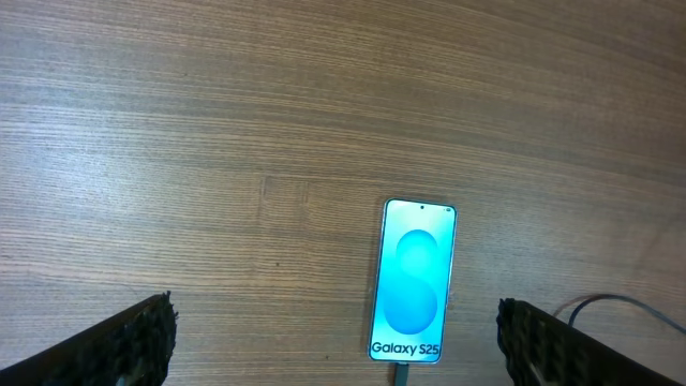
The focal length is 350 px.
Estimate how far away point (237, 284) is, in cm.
29.2
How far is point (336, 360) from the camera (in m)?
0.307
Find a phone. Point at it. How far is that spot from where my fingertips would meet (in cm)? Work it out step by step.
Where the fingertips would meet: at (340, 317), depth ≈ 9.5 cm
Phone: at (420, 223), depth ≈ 31.7 cm
Ahead = object depth − fingertip depth = 31.7 − 9.5 = 22.2 cm
Right of the fingertips ≈ 7.1 cm
Down from the fingertips ≈ -0.7 cm
Total distance = √(ahead² + right² + down²) = √(22.2² + 7.1² + (-0.7)²) = 23.3 cm
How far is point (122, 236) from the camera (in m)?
0.274
